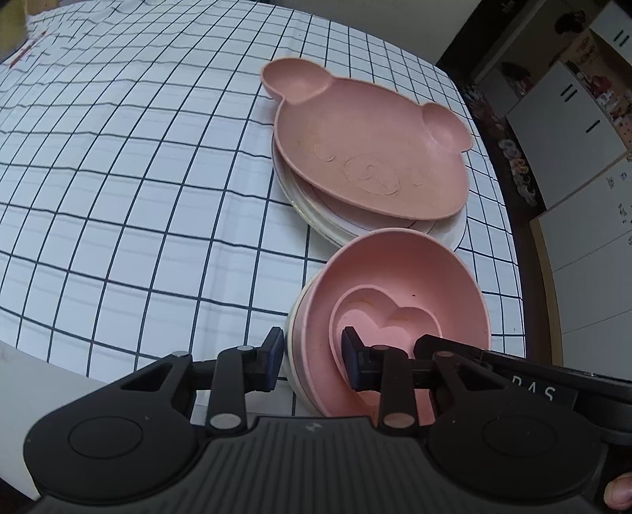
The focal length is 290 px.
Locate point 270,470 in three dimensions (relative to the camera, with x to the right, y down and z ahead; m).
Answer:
(-0.008, 0.039, 0.045)

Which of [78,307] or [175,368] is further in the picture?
[78,307]

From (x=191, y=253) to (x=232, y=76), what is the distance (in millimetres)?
239

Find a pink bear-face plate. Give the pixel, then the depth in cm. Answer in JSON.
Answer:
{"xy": [356, 143], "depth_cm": 27.2}

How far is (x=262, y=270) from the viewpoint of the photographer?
22.4 centimetres

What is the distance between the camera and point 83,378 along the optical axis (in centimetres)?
15.1

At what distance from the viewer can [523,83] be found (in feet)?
5.556

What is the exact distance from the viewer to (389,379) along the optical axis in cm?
7.9

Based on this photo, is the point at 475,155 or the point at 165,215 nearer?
the point at 165,215

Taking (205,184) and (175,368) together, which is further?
(205,184)

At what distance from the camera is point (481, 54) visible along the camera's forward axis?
2.050m

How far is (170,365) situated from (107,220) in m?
0.179

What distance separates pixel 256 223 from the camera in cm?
23.7

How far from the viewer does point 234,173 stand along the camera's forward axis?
249mm

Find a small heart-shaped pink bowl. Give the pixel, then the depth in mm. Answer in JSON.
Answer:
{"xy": [395, 321], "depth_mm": 170}

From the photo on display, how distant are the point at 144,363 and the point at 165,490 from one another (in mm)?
166

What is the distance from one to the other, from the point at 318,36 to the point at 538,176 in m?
2.057

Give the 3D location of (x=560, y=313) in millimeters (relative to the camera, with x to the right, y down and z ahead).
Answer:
(1536, 312, 1336)

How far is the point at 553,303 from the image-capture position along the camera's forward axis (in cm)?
139.3

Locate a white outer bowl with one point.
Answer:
(290,359)

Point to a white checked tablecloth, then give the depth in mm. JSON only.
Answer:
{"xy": [119, 159], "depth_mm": 219}
